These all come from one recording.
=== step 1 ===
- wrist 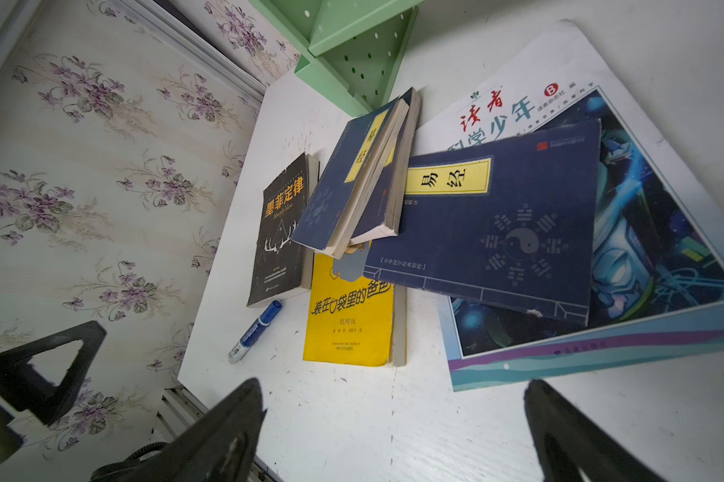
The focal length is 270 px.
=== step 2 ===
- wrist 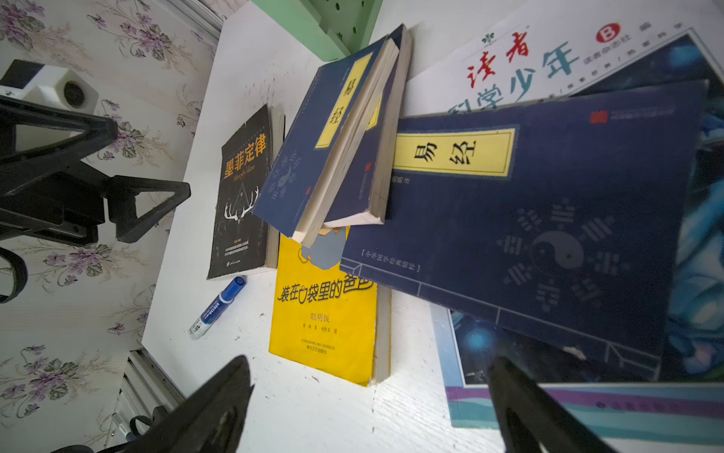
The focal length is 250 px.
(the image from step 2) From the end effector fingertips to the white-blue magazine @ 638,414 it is 139 mm.
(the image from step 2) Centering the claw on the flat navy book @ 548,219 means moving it 108 mm to the right and 24 mm up.
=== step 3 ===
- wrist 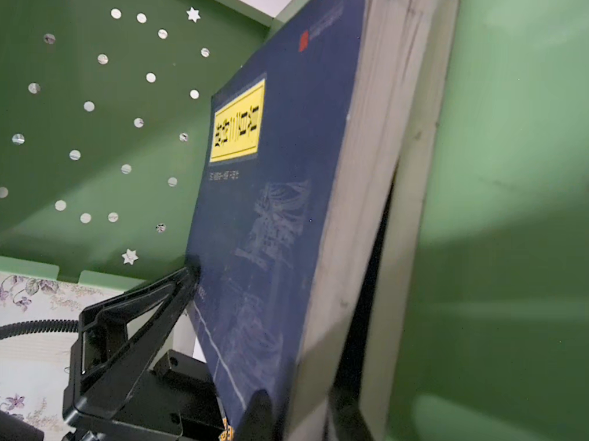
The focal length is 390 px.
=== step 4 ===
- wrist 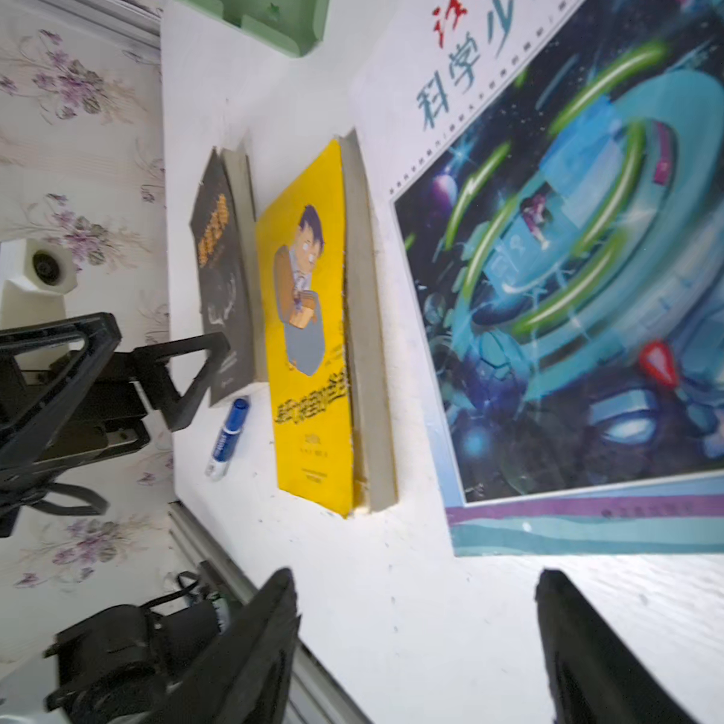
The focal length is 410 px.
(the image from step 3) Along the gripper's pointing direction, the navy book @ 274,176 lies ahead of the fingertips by 52 mm.
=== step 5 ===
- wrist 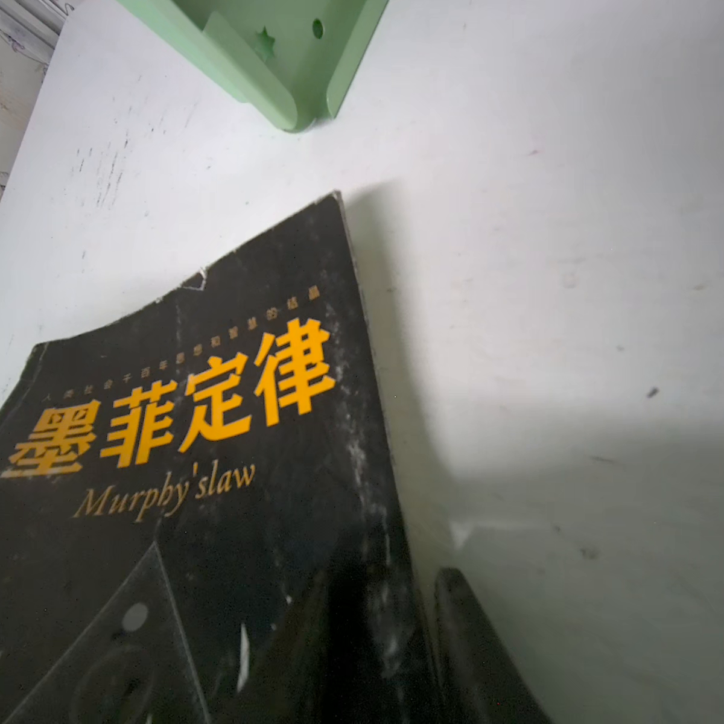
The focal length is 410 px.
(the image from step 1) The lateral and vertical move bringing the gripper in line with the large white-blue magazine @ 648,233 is 162 mm to the right and 15 mm up.
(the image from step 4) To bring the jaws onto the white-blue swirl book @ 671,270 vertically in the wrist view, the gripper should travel 53 mm up.
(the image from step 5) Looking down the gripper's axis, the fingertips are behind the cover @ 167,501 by 40 mm.
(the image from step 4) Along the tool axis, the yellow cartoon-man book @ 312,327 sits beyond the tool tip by 195 mm.
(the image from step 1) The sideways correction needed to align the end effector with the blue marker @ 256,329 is 198 mm to the left.
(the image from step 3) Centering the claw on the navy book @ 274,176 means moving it 5 mm to the left and 33 mm up.
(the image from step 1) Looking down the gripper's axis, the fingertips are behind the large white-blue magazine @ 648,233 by 88 mm.
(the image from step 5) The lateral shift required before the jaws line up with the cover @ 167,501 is 69 mm to the left.
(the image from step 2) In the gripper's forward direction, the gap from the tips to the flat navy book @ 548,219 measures 70 mm.
